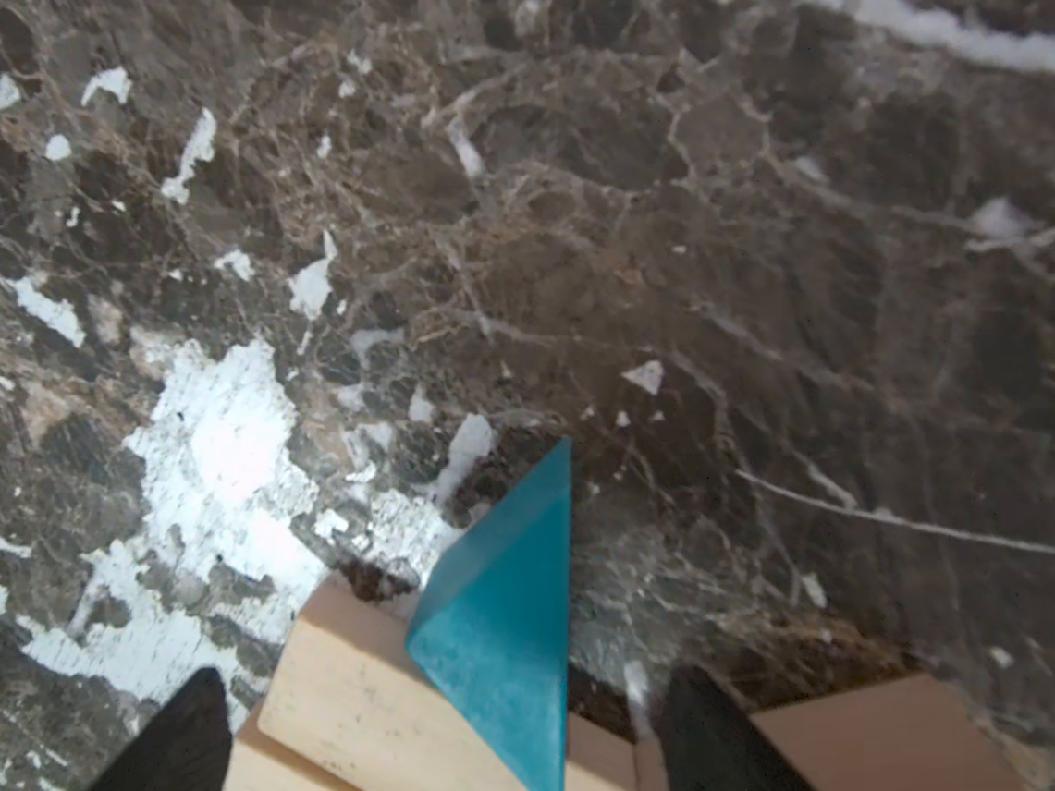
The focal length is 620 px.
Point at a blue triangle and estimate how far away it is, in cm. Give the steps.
Location: (489, 624)
Endpoints: (411, 625), (568, 629)
Span in the image = sqrt((568 - 411)^2 + (629 - 625)^2) = 157 px
Real span ≈ 2.7 cm
Distance from the camera = focal length * real span / span in the image = 620 * 2.7 / 157 = 10.7 cm
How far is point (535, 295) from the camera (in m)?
0.125
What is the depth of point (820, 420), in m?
0.118
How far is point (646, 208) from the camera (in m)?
0.119
